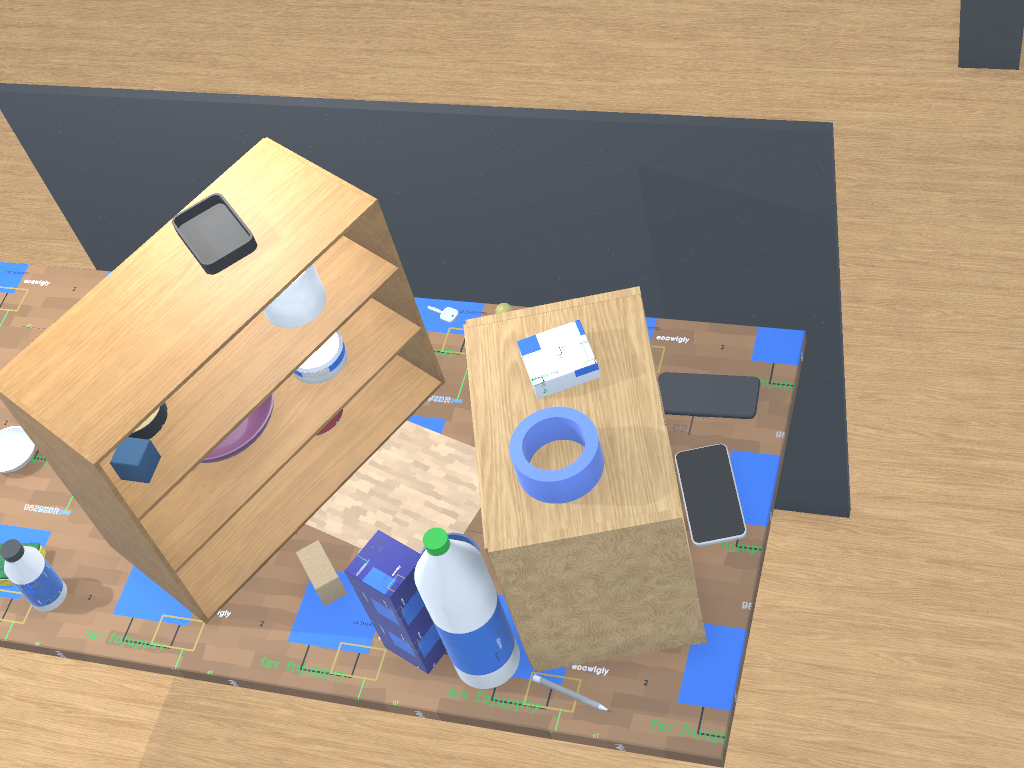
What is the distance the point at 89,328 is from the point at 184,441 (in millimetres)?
189

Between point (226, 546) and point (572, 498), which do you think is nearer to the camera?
point (572, 498)

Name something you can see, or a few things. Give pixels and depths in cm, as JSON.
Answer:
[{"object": "pen", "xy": [569, 692], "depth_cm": 211.2}, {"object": "phone", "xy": [710, 495], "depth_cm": 224.8}]

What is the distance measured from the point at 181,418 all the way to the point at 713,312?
1.021 meters

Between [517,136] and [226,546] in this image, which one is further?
[517,136]

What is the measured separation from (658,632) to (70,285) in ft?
4.026

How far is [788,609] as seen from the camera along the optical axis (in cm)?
313.0

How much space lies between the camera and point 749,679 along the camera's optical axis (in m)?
3.059

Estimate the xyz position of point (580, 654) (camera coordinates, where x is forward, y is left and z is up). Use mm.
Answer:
(2121, -89, -351)

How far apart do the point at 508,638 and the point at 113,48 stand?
9.691 ft

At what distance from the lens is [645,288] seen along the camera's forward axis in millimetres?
2791

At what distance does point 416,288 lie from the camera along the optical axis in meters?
2.961

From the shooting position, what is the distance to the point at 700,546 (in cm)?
221.1

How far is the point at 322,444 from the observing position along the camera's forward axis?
2.430m

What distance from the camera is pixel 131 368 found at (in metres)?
2.050

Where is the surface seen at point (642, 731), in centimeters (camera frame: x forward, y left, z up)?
(207.0, -16.5, -44.0)

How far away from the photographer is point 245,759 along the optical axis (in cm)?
315.8

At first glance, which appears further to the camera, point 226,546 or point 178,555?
point 226,546
